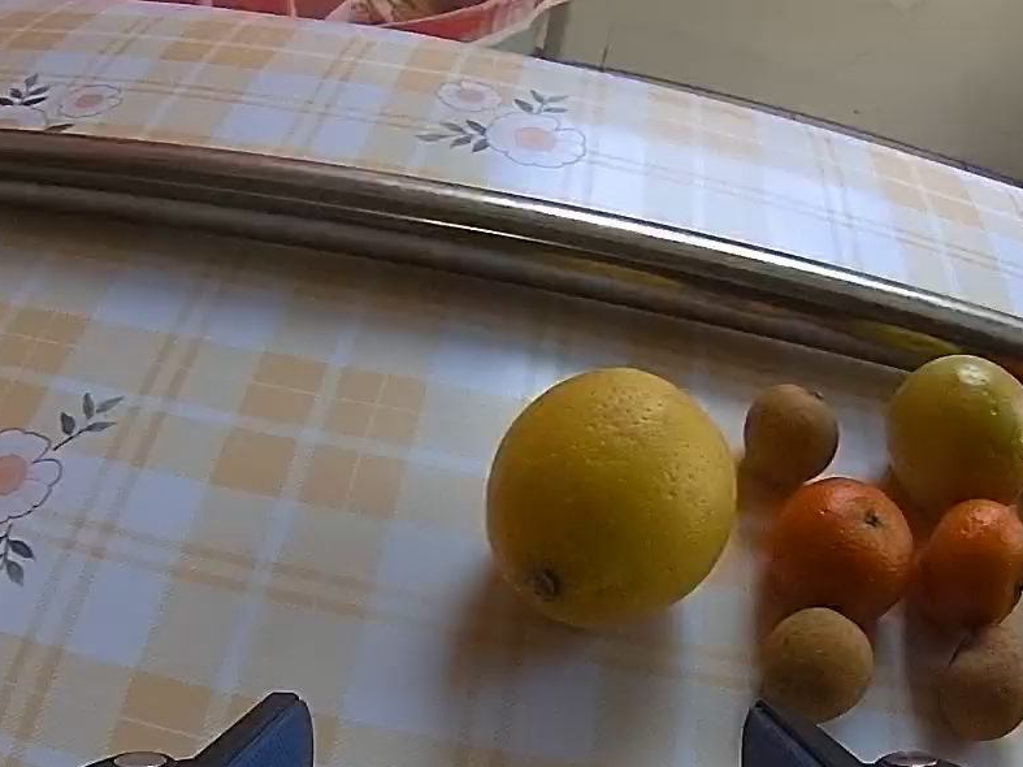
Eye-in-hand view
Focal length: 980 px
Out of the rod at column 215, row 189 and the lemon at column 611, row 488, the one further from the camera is the rod.
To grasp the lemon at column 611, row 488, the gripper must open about 55mm.
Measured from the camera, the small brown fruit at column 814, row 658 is 213mm away.
